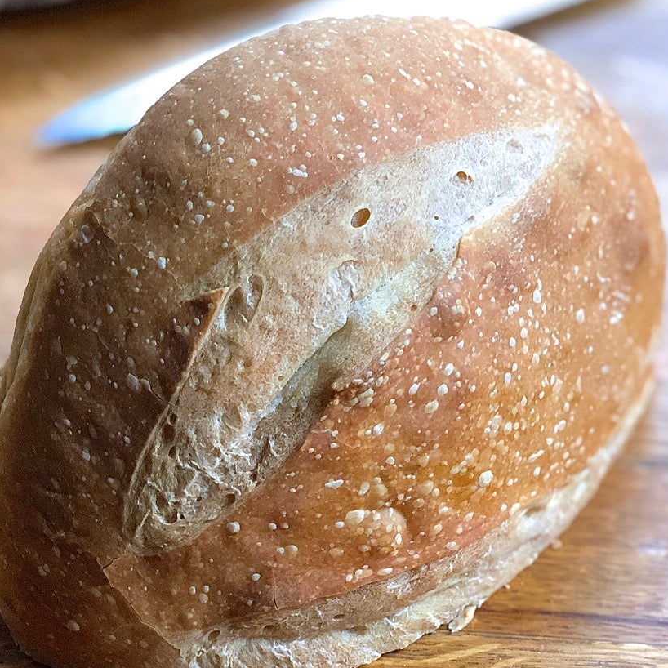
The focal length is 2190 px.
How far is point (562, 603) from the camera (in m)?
0.53
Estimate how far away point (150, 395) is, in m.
0.48
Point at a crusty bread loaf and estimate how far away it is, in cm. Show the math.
Position in the image: (322, 358)
Opposite edges: (24, 646), (593, 91)
Size in pixels = √((593 - 24)² + (646 - 91)²) = 795 px
Actual size ≈ 18.0 cm
Distance from the camera = focal length × actual size / size in pixels = 2190 × 18.0 / 795 = 49.6 cm
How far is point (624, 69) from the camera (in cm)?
70.9
